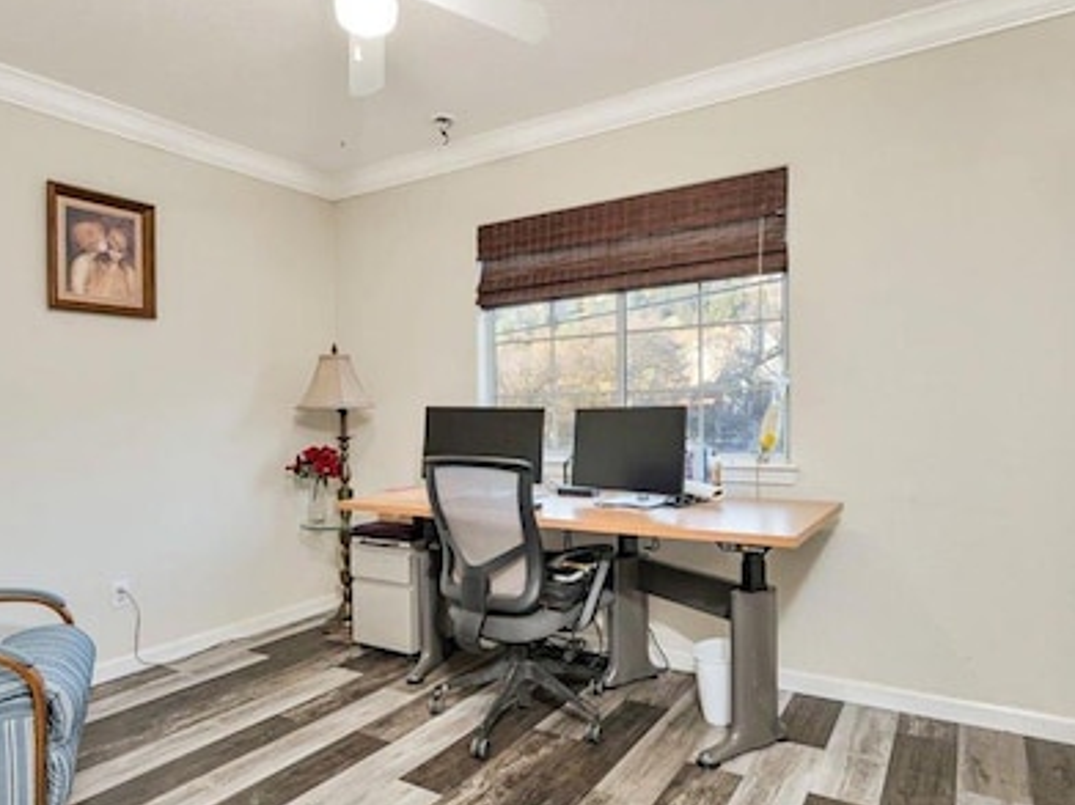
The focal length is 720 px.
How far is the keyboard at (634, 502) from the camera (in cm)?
286.5
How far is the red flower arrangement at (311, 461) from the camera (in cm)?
403.5
